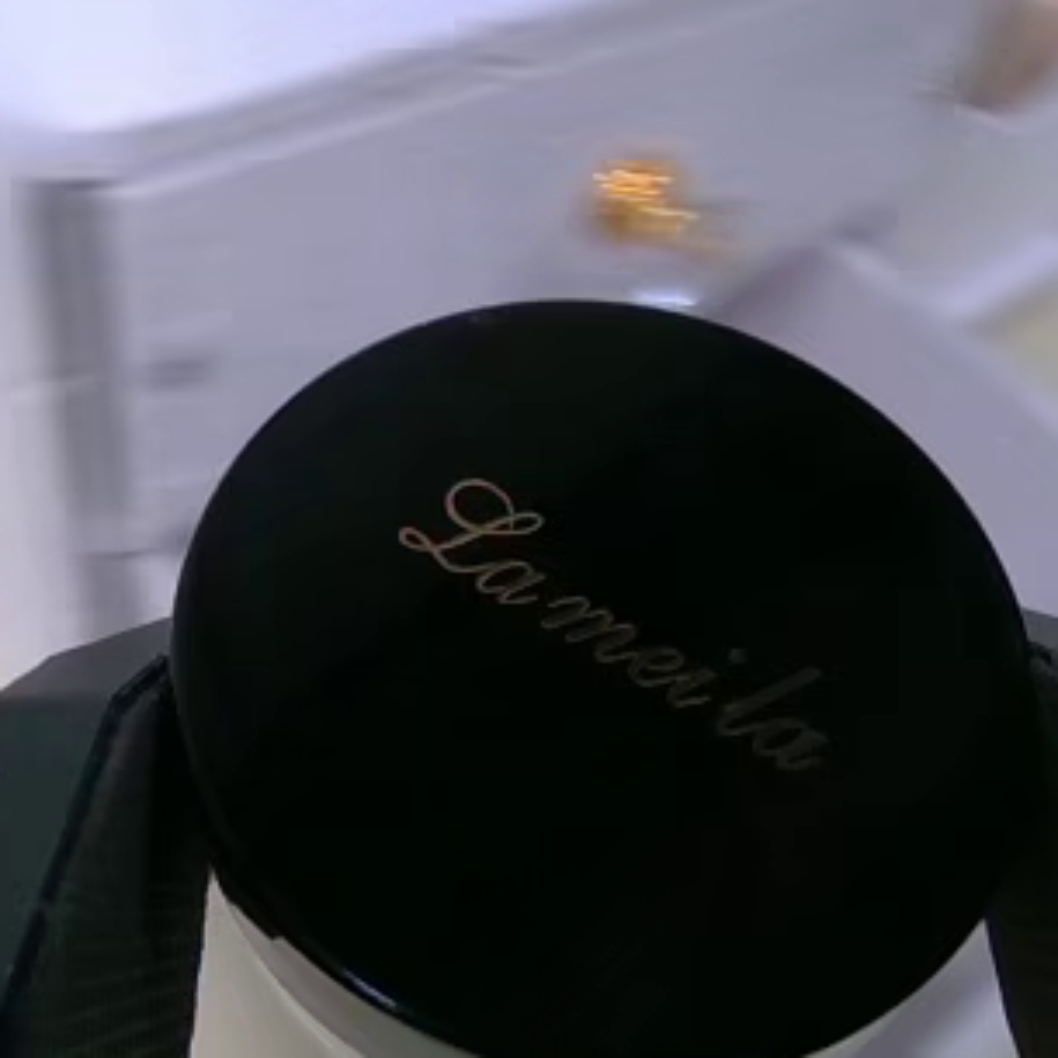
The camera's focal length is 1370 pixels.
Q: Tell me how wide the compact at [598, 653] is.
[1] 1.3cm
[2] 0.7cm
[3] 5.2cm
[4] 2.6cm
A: [3] 5.2cm
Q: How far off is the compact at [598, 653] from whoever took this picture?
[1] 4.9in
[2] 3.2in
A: [2] 3.2in
